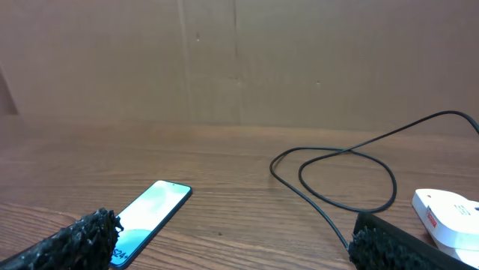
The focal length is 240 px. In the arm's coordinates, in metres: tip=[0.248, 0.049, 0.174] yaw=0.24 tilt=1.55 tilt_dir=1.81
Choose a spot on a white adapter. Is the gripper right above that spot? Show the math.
White adapter: at (447, 213)
Spot straight below the gripper: below the image
Error right in the image ~ 0.227 m
Error up in the image ~ 0.136 m
Image right, in the arm's axes = (cos(yaw), sin(yaw)) = (cos(0.24), sin(0.24)) = (0.971, 0.238)
Image up, in the arm's axes = (-sin(yaw), cos(yaw)) = (-0.238, 0.971)
Move = error right * image right + error up * image up = 0.227 * (0.971, 0.238) + 0.136 * (-0.238, 0.971) = (0.188, 0.186) m
New position = tip + move = (0.248, 0.049) + (0.188, 0.186) = (0.436, 0.235) m
Distance to move = sqrt(0.188**2 + 0.186**2) = 0.264 m
Lined up (within 0.02 m)? 0.264 >= 0.02, so no
